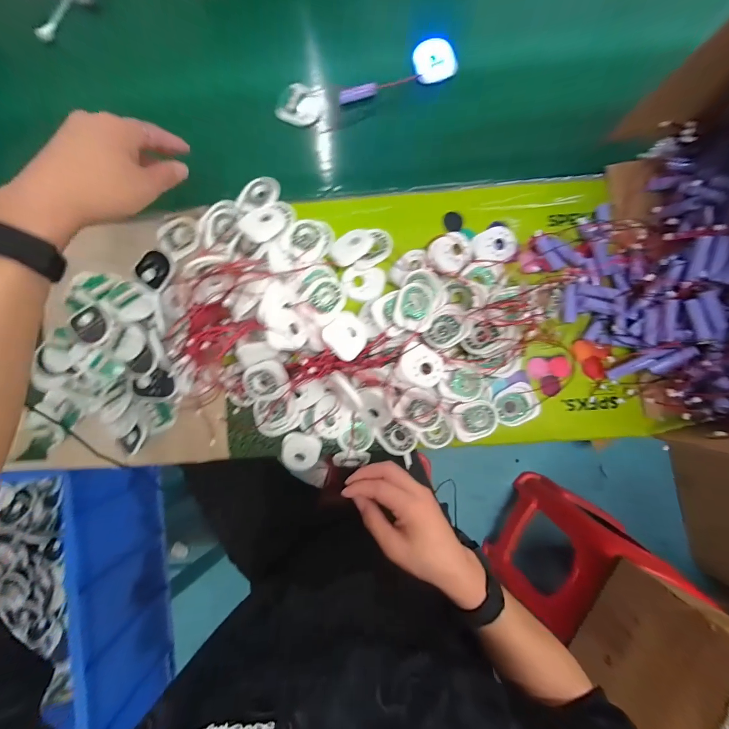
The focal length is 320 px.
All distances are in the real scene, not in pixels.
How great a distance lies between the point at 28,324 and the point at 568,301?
54.2cm

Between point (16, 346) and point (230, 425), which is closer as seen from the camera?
point (16, 346)

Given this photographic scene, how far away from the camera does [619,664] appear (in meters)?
0.581

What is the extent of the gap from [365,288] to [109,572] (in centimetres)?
69.1

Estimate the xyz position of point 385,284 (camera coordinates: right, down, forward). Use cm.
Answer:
(2.8, -10.8, 42.9)

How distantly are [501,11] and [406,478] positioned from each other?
0.728 m

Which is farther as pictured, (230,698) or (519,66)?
(519,66)

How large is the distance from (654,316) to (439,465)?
4.313 ft

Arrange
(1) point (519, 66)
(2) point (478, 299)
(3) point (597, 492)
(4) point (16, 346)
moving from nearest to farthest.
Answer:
(4) point (16, 346) → (2) point (478, 299) → (1) point (519, 66) → (3) point (597, 492)

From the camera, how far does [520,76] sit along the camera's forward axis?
21.08 inches

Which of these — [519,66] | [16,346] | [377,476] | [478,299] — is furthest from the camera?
[519,66]

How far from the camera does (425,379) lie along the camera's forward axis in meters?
0.389

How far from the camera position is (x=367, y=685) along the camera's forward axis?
0.902 ft

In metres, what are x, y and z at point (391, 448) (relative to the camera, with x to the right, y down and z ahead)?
(0.035, 0.110, 0.418)

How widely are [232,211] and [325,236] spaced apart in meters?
0.132

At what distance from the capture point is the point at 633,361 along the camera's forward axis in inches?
15.71

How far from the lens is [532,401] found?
0.417 metres

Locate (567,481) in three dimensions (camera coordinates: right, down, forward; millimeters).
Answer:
(785, 453, 1238)

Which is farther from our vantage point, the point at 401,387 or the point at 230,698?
the point at 401,387

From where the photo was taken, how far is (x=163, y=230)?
429 millimetres

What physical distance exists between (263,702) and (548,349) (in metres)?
0.453

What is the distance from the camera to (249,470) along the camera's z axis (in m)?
0.684

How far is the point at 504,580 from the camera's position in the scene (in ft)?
3.322
